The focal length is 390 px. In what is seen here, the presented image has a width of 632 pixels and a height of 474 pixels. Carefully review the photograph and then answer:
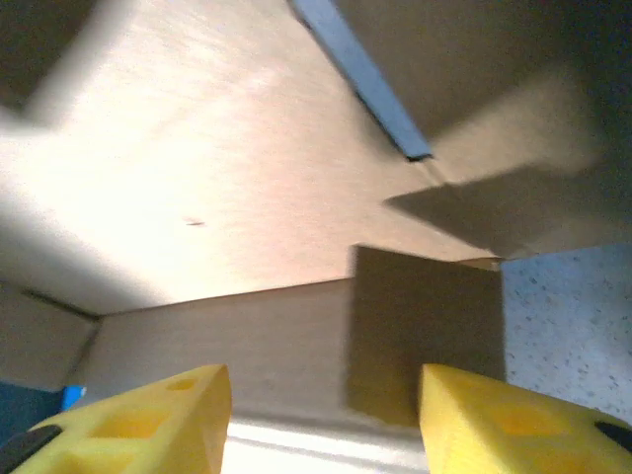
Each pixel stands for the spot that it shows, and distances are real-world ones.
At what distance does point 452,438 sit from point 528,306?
218 millimetres

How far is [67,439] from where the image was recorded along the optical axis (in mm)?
60

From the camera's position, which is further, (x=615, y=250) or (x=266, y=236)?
(x=615, y=250)

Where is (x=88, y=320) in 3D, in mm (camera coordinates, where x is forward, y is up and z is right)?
(265, -55, -159)

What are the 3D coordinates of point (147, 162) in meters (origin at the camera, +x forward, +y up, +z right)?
(0.099, 0.020, -0.044)

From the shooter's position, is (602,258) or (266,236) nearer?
(266,236)

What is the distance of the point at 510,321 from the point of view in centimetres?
26.0

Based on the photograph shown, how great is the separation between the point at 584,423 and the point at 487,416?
15 mm

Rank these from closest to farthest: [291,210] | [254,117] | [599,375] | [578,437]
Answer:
[578,437], [254,117], [291,210], [599,375]

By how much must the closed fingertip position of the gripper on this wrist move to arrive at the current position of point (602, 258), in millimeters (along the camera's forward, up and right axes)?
(142, 24, 174)

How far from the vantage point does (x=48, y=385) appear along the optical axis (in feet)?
0.821

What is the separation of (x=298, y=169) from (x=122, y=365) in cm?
20.1

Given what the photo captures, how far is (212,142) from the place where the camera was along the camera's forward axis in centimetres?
8.9

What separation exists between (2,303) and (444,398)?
261mm

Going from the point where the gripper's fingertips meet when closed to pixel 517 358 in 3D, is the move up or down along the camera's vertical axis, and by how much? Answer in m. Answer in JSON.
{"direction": "down", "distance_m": 0.044}

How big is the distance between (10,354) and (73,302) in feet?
0.143

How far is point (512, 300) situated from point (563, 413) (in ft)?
0.709

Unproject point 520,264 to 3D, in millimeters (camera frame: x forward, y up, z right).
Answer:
(261, -16, 138)

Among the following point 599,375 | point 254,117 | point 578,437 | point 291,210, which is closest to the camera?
point 578,437

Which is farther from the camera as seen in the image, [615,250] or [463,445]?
[615,250]

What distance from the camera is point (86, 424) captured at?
65mm

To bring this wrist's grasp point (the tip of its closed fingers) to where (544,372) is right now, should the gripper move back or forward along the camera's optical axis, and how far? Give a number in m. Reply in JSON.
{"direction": "forward", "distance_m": 0.151}

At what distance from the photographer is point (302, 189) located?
10.0 centimetres

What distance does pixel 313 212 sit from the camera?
0.358 ft

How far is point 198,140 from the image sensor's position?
0.089 m

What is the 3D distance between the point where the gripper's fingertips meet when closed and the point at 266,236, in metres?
0.052

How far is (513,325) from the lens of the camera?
259 mm
